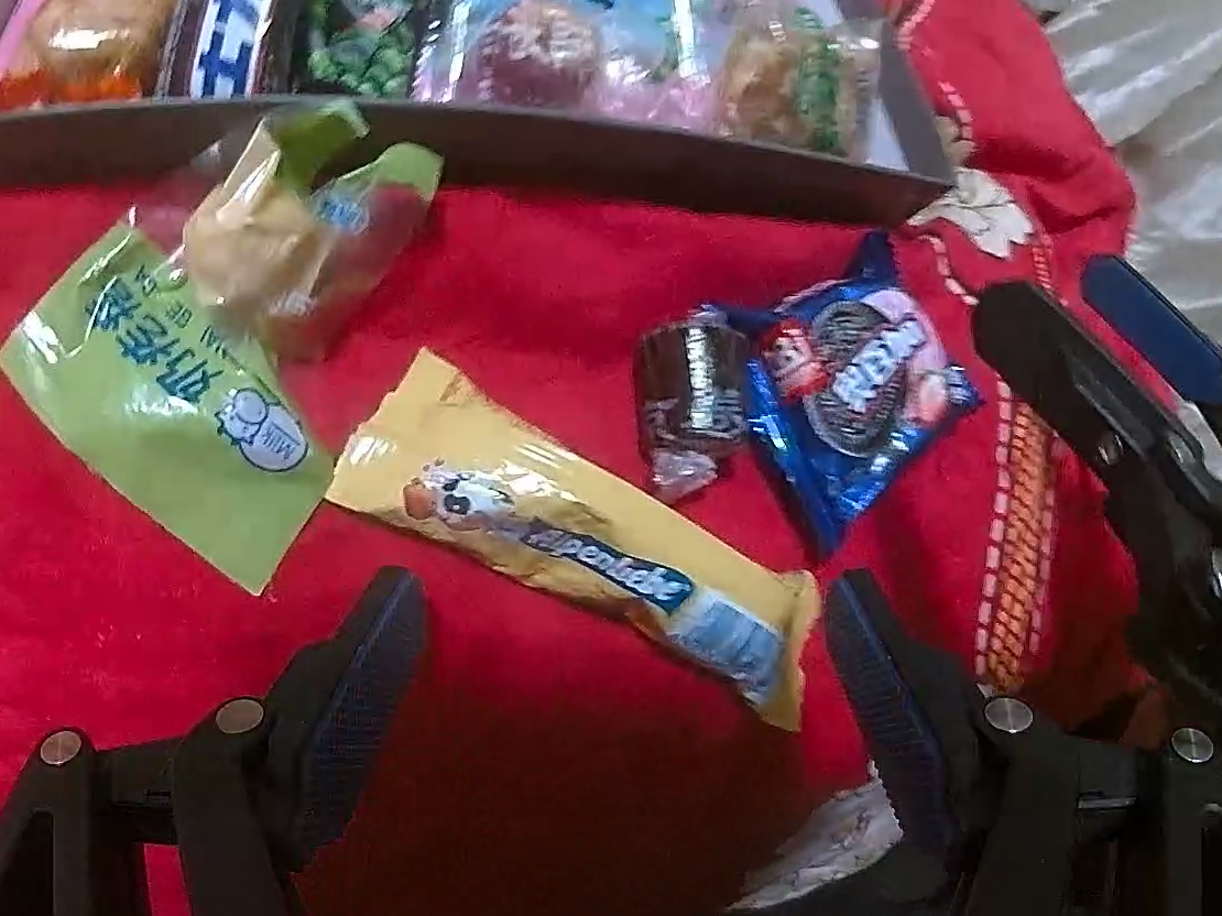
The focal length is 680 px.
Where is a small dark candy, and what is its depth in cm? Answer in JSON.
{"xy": [689, 392], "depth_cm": 15.6}
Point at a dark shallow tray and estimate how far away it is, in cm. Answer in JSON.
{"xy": [457, 154], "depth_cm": 13.8}
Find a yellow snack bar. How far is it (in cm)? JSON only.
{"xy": [580, 536], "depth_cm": 12.9}
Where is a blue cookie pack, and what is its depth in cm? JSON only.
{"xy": [853, 392], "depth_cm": 16.9}
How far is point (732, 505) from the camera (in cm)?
16.5
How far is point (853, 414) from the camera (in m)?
0.168
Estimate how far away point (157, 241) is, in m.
0.114
